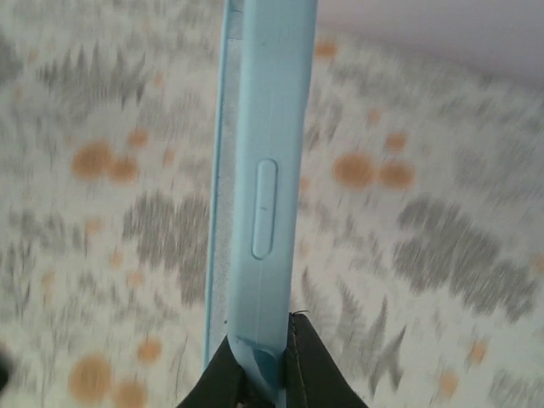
From where this photo was taken, how far away is the spot at pixel (x=95, y=57)? Use inches. Digits only. 17.8
What's the camera's distance to the spot at pixel (x=252, y=315)? Use inches. Digits only. 2.6
Determine whether the pale blue case located at (x=269, y=170) or the spot at pixel (x=170, y=280) is closer to the camera. pale blue case located at (x=269, y=170)
